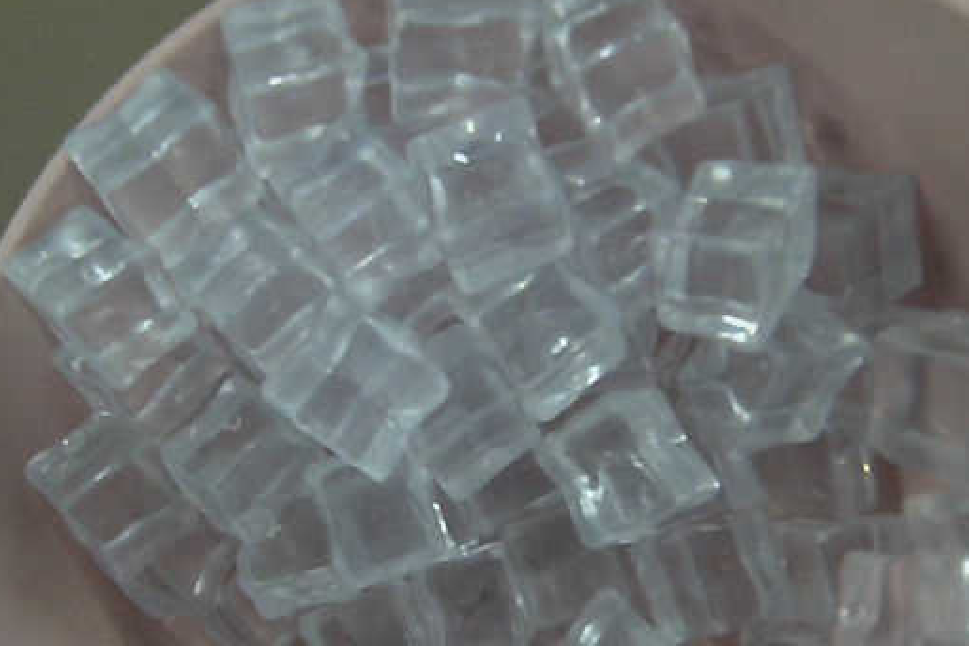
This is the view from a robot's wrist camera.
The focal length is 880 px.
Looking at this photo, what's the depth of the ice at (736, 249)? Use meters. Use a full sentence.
Relative to the camera, the ice at (736, 249) sits at a depth of 0.150 meters.
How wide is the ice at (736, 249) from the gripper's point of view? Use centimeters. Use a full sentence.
Width-wise, the ice at (736, 249) comes in at 2.6 centimeters.
